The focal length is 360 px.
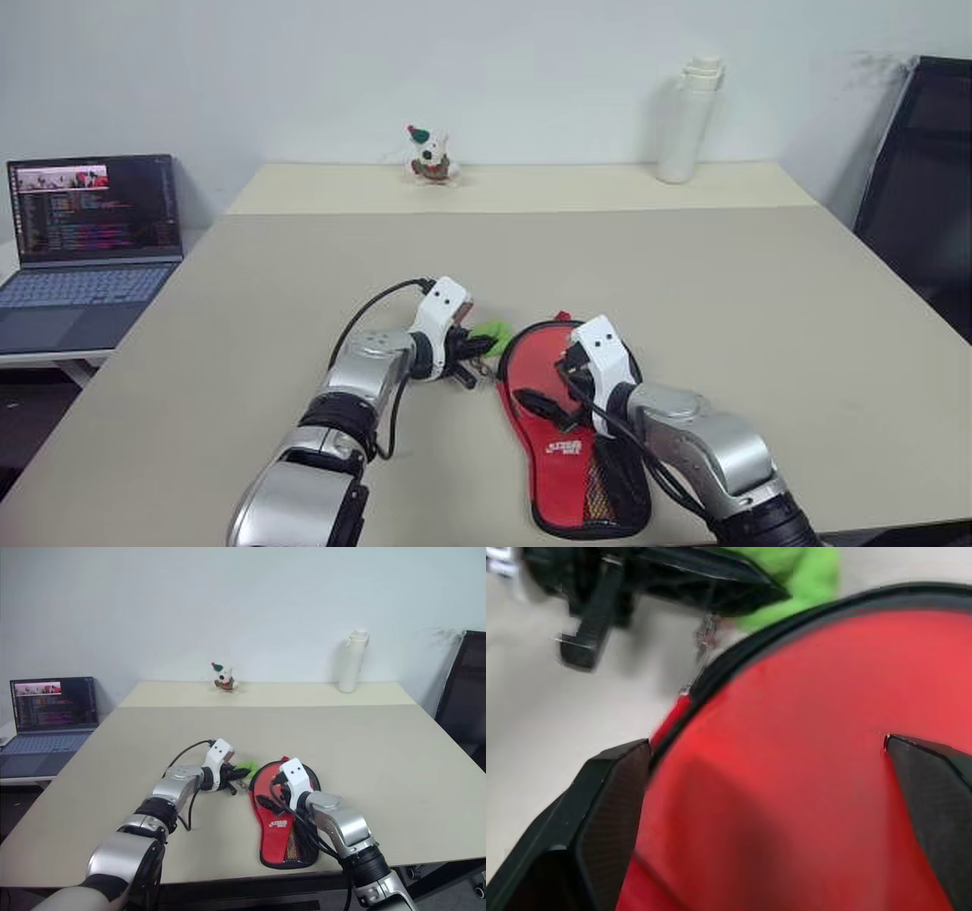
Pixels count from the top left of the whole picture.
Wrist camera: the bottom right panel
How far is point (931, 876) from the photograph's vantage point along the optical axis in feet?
0.289

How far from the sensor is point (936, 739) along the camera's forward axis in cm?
10.3

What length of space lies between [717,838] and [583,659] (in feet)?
0.269

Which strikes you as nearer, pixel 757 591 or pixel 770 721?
pixel 770 721

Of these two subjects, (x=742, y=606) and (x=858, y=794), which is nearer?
(x=858, y=794)

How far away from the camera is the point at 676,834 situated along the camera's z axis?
105mm

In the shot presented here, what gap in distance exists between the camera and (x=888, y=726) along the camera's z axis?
0.106m

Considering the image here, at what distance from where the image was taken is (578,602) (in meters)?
0.146

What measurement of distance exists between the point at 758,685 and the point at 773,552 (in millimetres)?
72

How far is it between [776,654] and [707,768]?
0.048 meters

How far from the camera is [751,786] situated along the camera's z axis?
104 mm

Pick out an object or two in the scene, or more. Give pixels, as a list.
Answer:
- case (806, 799)

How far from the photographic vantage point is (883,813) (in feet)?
0.319

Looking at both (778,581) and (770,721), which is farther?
(778,581)

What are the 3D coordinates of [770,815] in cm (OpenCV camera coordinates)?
(1.2, 2.4, 9.9)

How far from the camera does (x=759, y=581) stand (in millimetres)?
147

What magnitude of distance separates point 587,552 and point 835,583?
0.353 feet

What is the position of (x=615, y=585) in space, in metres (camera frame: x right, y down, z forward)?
(-0.046, -0.058, 0.142)
